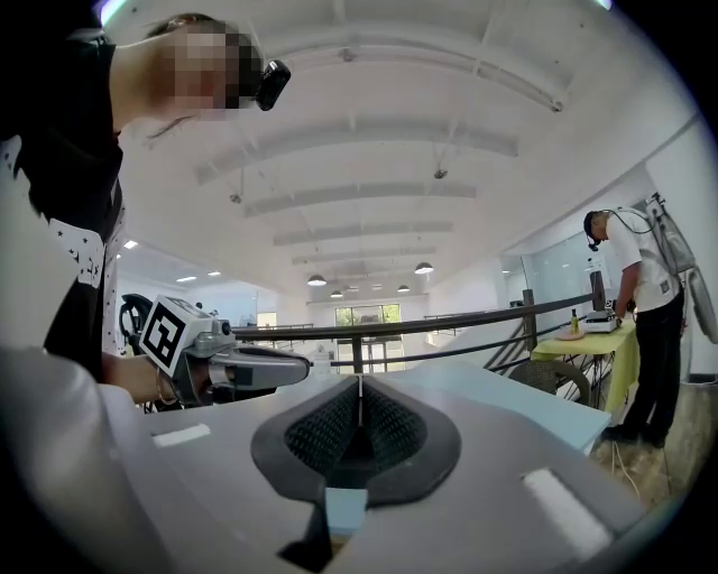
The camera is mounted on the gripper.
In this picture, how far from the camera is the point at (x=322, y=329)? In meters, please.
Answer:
1.11
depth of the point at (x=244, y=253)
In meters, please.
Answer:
4.20
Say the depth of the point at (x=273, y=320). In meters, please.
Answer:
5.96
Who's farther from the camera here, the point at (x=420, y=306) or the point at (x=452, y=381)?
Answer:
point at (x=420, y=306)
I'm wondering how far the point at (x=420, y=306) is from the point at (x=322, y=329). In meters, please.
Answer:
7.39
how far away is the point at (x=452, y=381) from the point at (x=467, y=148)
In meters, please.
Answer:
3.47
